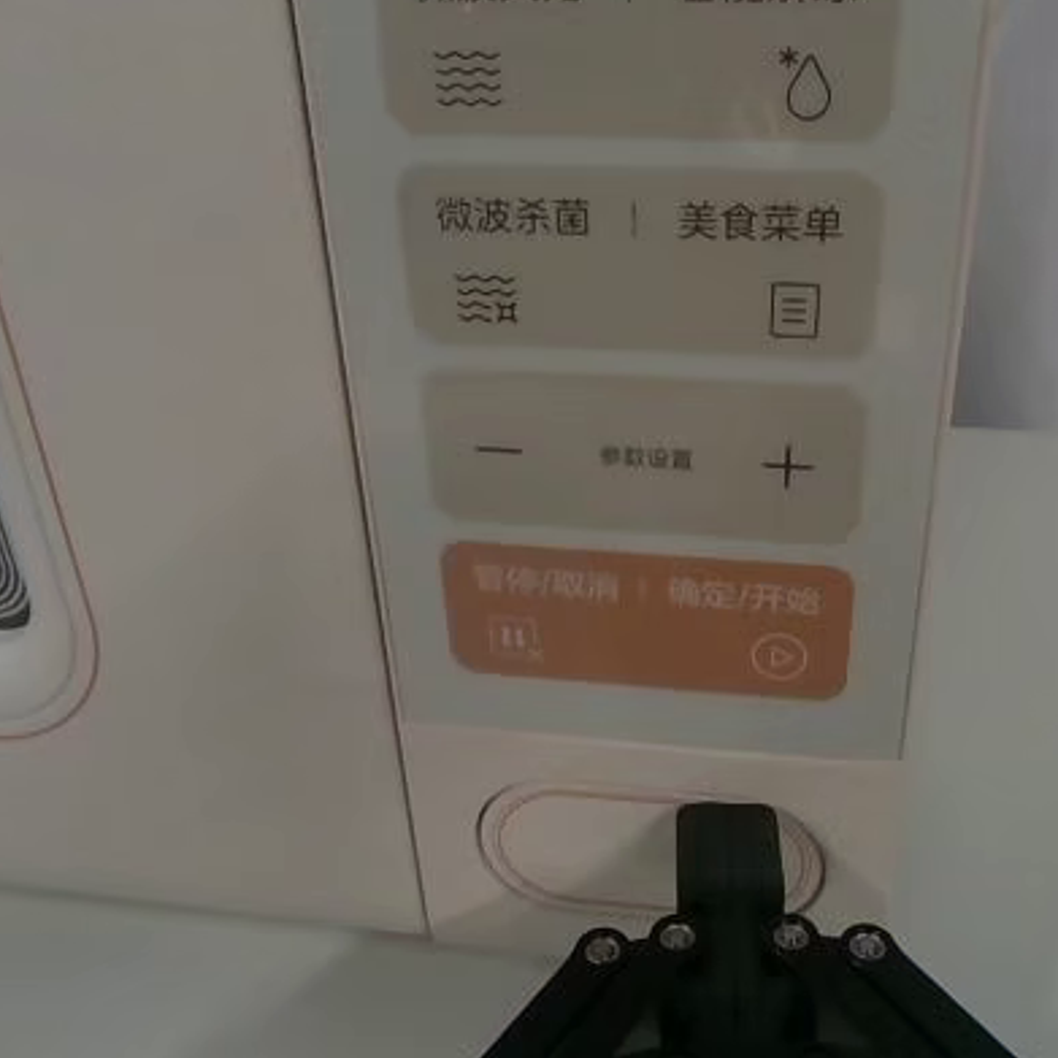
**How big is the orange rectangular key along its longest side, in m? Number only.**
0.060

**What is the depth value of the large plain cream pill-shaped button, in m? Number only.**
0.176

